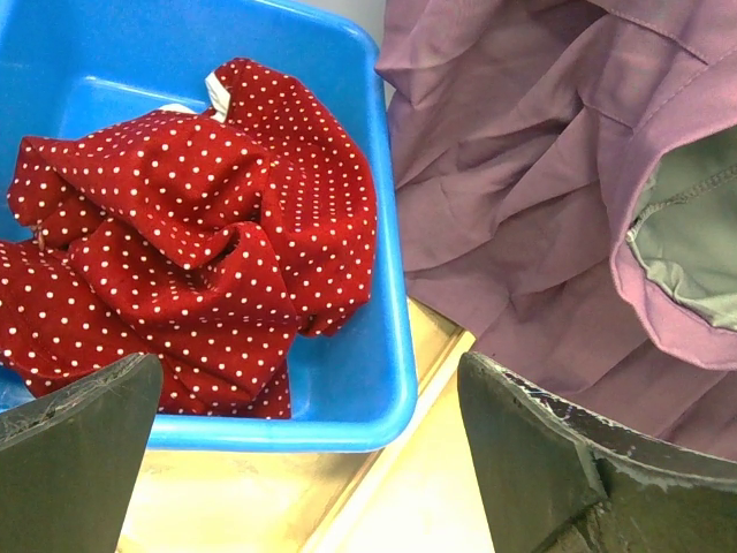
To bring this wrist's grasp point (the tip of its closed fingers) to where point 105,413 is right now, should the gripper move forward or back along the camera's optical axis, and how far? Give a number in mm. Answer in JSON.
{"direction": "back", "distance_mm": 41}

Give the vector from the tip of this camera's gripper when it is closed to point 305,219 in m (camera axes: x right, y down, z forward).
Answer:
(-0.023, -0.064, 0.178)

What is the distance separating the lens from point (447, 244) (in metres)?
0.472

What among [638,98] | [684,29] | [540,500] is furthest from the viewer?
[638,98]

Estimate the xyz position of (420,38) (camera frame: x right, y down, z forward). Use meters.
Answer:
(0.034, -0.159, 0.333)

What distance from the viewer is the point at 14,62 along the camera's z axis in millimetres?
337

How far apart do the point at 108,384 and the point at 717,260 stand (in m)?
0.321

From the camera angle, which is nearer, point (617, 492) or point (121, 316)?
point (617, 492)

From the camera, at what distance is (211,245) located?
28.7 cm

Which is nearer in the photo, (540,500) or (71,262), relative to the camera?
(540,500)

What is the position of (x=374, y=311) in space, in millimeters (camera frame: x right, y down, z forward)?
(4, 25, 359)

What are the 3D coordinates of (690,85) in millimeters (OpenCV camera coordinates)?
(141, -84, 228)

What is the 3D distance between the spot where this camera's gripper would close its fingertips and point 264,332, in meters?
0.187

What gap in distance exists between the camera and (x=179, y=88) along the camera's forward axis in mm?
485

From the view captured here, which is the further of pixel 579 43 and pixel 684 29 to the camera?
pixel 579 43

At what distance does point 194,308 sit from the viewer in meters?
0.273

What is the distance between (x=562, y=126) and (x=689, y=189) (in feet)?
0.299

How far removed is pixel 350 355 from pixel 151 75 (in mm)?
339

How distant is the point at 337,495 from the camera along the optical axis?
39.8 centimetres

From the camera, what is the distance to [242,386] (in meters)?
0.311

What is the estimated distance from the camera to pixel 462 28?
1.038 ft

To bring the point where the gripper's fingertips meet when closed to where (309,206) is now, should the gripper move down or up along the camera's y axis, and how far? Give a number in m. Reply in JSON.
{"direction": "up", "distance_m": 0.075}

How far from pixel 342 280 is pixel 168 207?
123mm

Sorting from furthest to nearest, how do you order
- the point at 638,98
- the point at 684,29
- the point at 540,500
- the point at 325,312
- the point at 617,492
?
the point at 325,312 → the point at 638,98 → the point at 684,29 → the point at 540,500 → the point at 617,492

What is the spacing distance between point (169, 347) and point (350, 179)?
0.597 ft

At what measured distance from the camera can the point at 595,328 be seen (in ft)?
1.337

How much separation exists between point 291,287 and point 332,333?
2.65 inches
